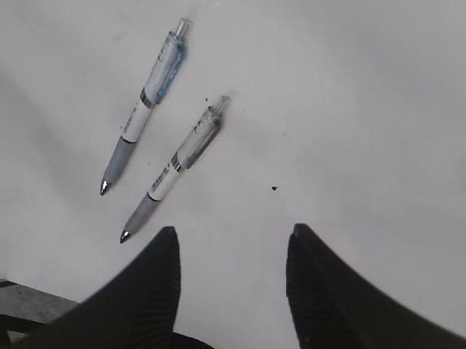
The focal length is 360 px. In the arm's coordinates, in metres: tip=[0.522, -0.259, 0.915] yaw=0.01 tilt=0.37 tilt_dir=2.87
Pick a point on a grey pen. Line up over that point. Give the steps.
Grey pen: at (172, 54)
Going straight down, the gripper lands at: (294, 141)
Gap right in the image ≈ -0.085 m
Gap up in the image ≈ 0.053 m
Image right, in the arm's axes = (cos(yaw), sin(yaw)) = (cos(0.01), sin(0.01)) = (1.000, 0.010)
Image up, in the arm's axes = (-sin(yaw), cos(yaw)) = (-0.010, 1.000)
Move = gap right × image right + gap up × image up = -0.085 × (1.000, 0.010) + 0.053 × (-0.010, 1.000) = (-0.086, 0.052) m
Goal = tip + move = (0.522, -0.259) + (-0.086, 0.052) = (0.436, -0.207) m
Distance to move = √((-0.086)² + 0.052²) = 0.100 m
Lined up before moving (within 0.02 m)? 0.100 ≥ 0.02, so no
